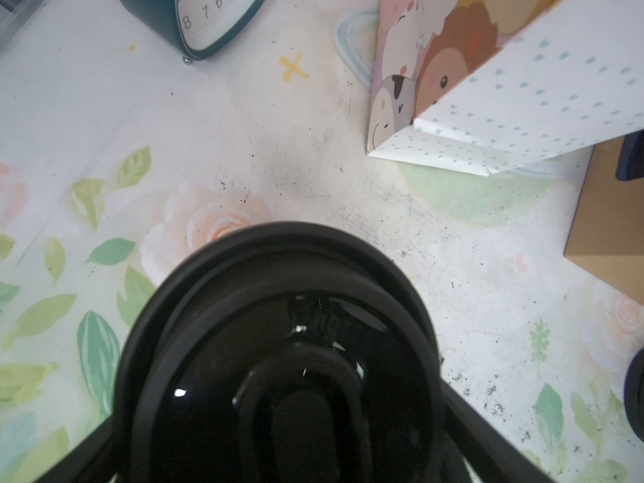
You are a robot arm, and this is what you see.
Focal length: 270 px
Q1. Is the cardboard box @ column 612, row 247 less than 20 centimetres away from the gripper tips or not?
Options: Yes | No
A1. No

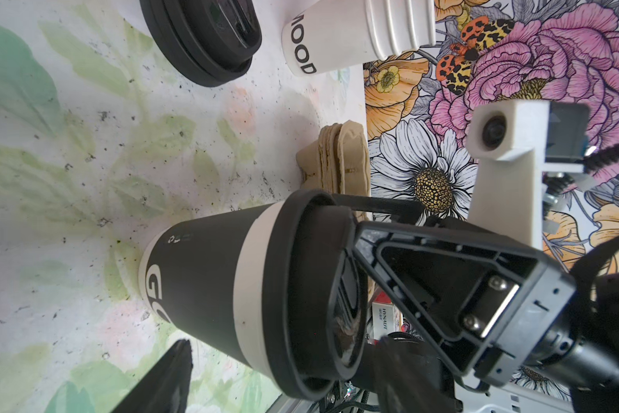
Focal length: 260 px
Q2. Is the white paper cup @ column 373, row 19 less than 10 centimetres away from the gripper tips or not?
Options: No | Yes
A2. No

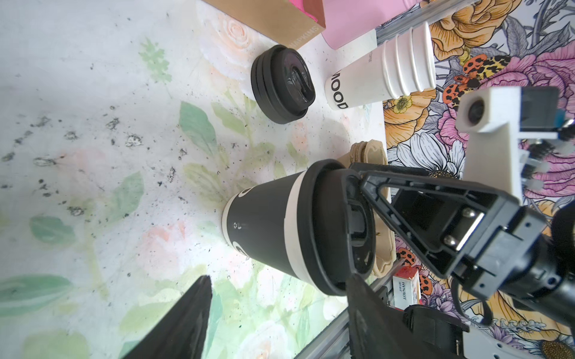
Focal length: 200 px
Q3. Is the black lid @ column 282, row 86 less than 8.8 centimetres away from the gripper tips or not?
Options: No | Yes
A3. No

